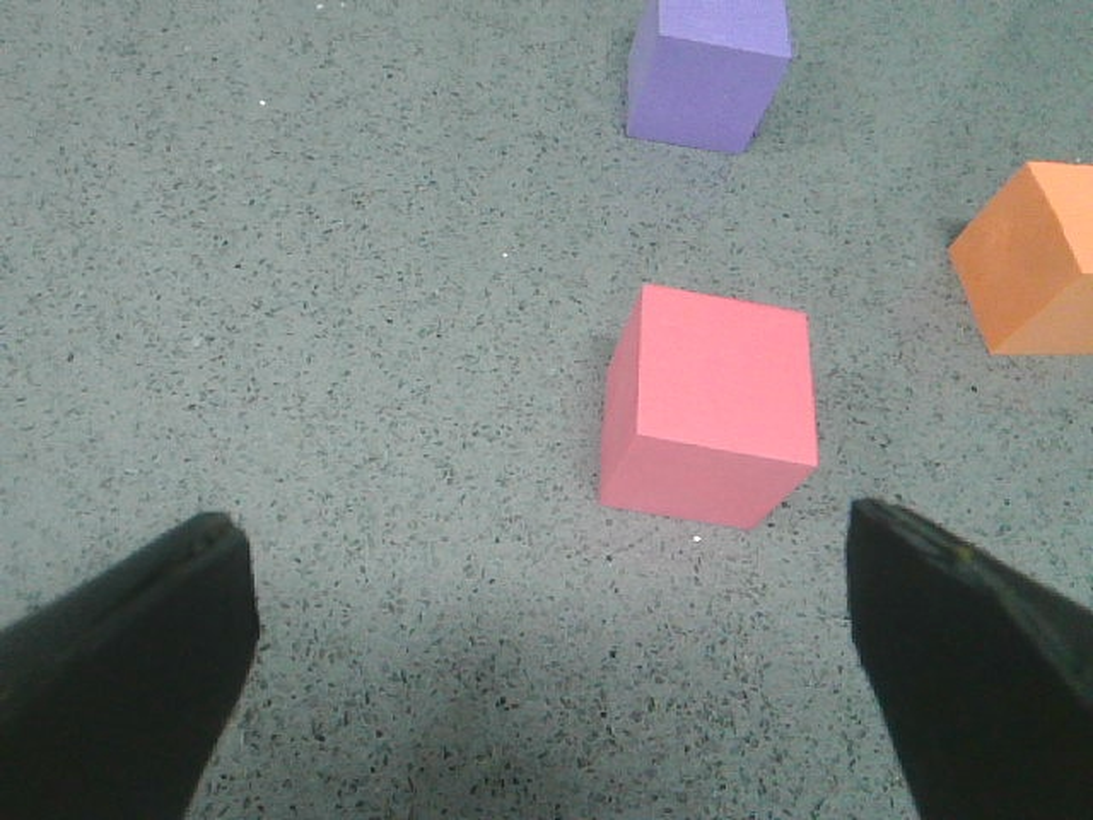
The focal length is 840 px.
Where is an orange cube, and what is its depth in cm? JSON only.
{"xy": [1022, 257], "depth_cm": 35.8}
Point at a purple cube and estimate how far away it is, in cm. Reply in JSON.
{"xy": [707, 58], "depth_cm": 36.9}
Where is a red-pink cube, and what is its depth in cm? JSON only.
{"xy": [707, 443], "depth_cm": 26.1}
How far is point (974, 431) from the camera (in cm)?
35.4
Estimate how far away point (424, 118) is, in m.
0.395
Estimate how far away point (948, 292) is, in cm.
39.3
